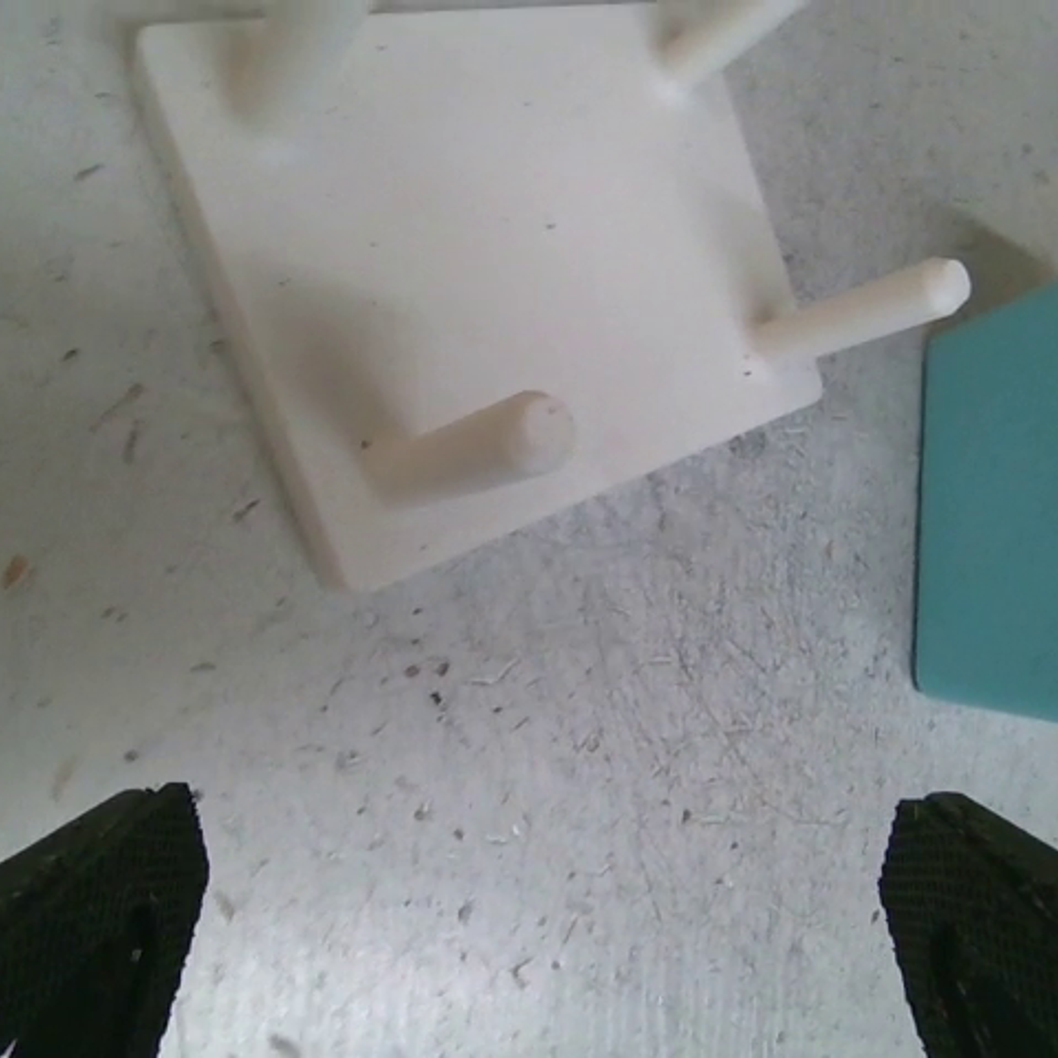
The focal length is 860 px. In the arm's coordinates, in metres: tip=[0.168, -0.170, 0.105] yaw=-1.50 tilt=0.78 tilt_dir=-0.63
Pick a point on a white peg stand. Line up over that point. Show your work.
White peg stand: pixel (492, 254)
Going straight down, the gripper lands at: (292, 749)
Gap right in the picture ≈ 0.037 m
Gap up in the picture ≈ 0.113 m
Picture right, in the arm's axes = (cos(yaw), sin(yaw)) = (cos(-1.50), sin(-1.50)) = (0.071, -0.997)
Picture up, in the arm's axes = (-sin(yaw), cos(yaw)) = (0.997, 0.071)
Move = gap right × picture right + gap up × picture up = 0.037 × (0.071, -0.997) + 0.113 × (0.997, 0.071) = (0.115, -0.029) m
Goal = tip + move = (0.168, -0.170) + (0.115, -0.029) = (0.283, -0.199) m
Length of the move = √(0.115² + (-0.029)²) = 0.119 m
Lined up to begin with (within 0.02 m)? 0.119 ≥ 0.02, so no
